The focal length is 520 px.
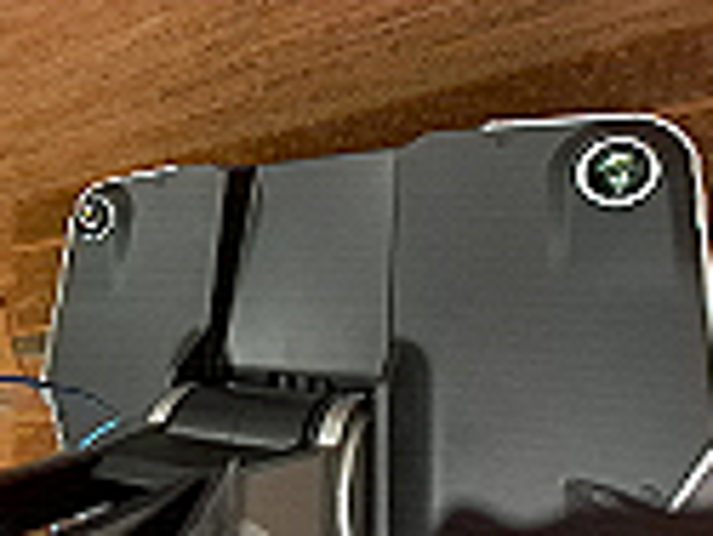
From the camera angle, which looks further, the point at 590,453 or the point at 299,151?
the point at 299,151

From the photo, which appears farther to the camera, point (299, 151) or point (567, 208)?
point (299, 151)

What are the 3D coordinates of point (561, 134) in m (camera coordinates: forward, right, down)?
(0.437, 0.168, -0.110)

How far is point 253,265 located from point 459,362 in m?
0.247

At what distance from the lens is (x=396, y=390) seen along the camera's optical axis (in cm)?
42.8

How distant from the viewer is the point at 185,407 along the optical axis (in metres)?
0.403

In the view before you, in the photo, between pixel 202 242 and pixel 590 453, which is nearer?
pixel 590 453

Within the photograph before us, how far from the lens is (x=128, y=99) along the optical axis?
0.795 m

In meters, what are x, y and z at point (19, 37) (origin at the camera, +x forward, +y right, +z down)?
(0.922, -0.632, -0.436)

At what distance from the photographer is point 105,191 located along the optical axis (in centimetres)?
60.3

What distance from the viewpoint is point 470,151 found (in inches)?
18.12

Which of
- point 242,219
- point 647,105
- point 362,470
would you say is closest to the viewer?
point 362,470

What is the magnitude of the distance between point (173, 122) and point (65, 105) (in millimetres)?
294

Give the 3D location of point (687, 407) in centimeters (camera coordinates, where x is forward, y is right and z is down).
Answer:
(37.9, 23.1, 9.8)

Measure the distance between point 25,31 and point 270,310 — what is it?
0.826 m

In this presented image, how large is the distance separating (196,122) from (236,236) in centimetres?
23.6

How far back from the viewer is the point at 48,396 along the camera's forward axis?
61.8 centimetres

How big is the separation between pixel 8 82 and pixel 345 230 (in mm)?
795

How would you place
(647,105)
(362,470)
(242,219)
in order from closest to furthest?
1. (362,470)
2. (647,105)
3. (242,219)

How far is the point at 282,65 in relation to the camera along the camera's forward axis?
675 mm

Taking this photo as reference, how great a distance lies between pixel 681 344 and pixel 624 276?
60 mm

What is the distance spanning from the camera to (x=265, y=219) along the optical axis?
57.0 centimetres

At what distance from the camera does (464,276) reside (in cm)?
43.7
